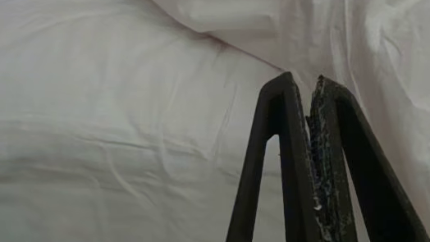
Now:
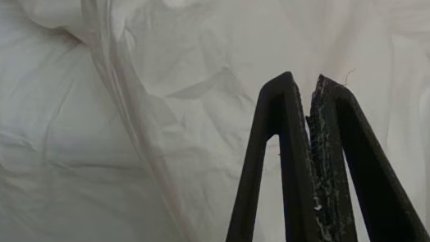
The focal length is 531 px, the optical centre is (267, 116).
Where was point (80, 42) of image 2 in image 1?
[228, 46]
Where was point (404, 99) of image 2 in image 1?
out of view
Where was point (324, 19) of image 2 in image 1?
out of view
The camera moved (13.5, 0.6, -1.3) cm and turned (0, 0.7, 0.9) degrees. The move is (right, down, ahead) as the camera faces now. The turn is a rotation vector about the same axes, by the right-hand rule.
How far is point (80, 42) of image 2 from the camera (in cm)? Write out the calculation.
Same point in image 1: (228, 46)
Lens distortion: small
With the camera's turn undone = (228, 46) rotated by (0, -0.7, -0.9) degrees = (220, 47)
Parallax in x = 220 − 80 = 140 px
Pixels from centre = 220 − 267 = -47 px
Depth = (focal length × move right − pixels from centre × move ahead) ÷ parallax = (531 × 13.5 − (-47) × (-1.3)) ÷ 140 = (7168.5 − 61.1) ÷ 140 = 7107.4 ÷ 140 = 50.8 cm
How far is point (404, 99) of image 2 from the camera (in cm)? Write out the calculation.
Same point in image 1: out of view, so can't triangulate
Depth ≈ 32.0 cm
